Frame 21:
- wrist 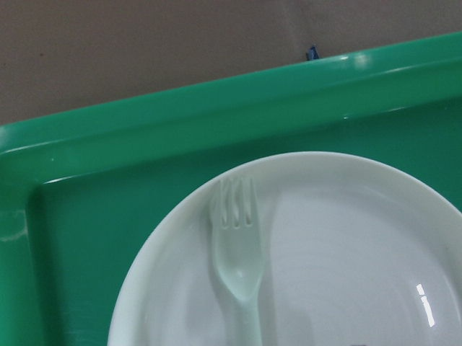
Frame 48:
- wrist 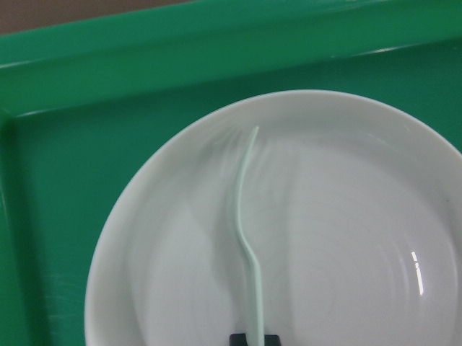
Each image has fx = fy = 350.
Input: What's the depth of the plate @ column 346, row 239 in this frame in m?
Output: 0.174 metres
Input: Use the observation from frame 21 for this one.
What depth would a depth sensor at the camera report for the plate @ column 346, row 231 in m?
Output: 0.185 metres
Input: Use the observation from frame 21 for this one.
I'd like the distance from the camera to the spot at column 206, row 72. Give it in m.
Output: 0.210 metres
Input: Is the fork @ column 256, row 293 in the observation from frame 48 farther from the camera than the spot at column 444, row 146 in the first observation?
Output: Nope
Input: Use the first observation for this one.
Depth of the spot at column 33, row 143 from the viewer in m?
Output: 0.160 metres
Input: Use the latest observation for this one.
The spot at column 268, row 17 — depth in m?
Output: 0.173 metres
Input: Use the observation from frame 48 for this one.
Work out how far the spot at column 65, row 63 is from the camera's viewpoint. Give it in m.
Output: 0.168 metres
